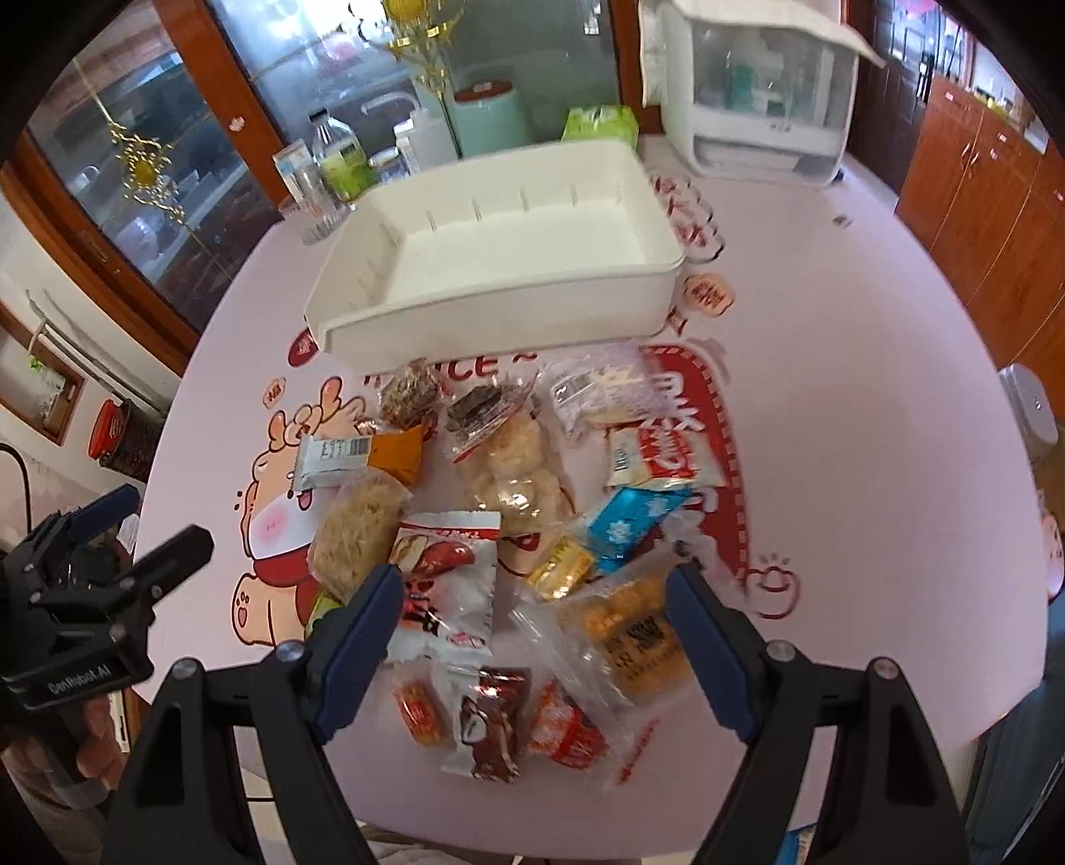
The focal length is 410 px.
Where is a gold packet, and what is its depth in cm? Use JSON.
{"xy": [563, 566], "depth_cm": 24.8}
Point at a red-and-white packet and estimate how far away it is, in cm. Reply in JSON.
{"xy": [446, 573], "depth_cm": 22.4}
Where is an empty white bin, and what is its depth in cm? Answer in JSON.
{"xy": [493, 313], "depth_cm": 29.3}
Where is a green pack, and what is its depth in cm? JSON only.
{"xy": [600, 124], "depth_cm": 40.4}
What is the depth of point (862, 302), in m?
0.310
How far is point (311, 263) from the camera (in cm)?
49.9
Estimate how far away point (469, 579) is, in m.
0.226
